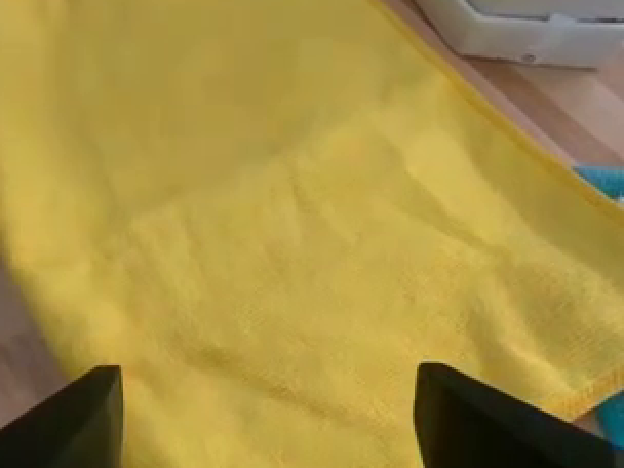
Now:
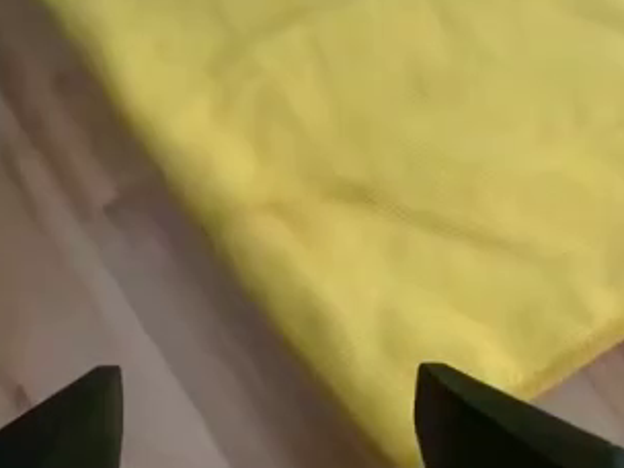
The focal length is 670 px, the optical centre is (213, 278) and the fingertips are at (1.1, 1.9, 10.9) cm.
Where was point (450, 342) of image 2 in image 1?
out of view
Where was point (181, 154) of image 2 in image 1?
[59, 310]
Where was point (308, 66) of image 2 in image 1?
[181, 241]
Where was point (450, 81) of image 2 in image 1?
[304, 263]
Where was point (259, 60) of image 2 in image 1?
[137, 231]
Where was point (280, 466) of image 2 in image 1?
out of view
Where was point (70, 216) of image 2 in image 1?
out of view
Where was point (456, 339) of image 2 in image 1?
out of view
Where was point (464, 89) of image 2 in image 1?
[316, 272]
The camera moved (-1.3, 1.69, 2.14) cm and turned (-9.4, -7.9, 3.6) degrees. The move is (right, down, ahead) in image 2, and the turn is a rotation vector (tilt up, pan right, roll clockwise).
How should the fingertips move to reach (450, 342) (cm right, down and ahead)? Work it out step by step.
Same point in image 1: out of view, so can't triangulate
Depth: about 20.6 cm
Right of the camera = (x - centre x) * depth / focal length = (450 - 213) * 20.6 / 670 = 7.3 cm
Down from the camera = (y - centre y) * depth / focal length = (342 - 278) * 20.6 / 670 = 2.0 cm
From the fingertips = (right, down, depth) - fingertips = (7.3, 2.0, 20.6) - (1.1, 1.9, 10.9) = (6.2, 0.1, 9.7) cm
Between the fingers? no
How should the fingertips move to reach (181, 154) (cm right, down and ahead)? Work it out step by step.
Same point in image 1: (59, 310)
Lens distortion: small
With the camera's turn undone = (59, 310) rotated by (9.4, 7.9, -3.6) degrees = (152, 207)
Shift in y = 207 - 154 = 53 px
Pixels from centre = 207 - 278 = -71 px
Depth = (focal length * move down - pixels from centre * move ahead) / shift = (670 * 1.69 - (-71) * 2.14) / 53 = (1132.3 - (-151.94)) / 53 = 1284.24 / 53 = 24.2 cm
Right of the camera = (x - centre x) * depth / focal length = (181 - 213) * 24.2 / 670 = -1.2 cm
Down from the camera = (y - centre y) * depth / focal length = (154 - 278) * 24.2 / 670 = -4.5 cm
From the fingertips = (right, down, depth) - fingertips = (-1.2, -4.5, 24.2) - (1.1, 1.9, 10.9) = (-2.3, -6.4, 13.3) cm
Between the fingers? no
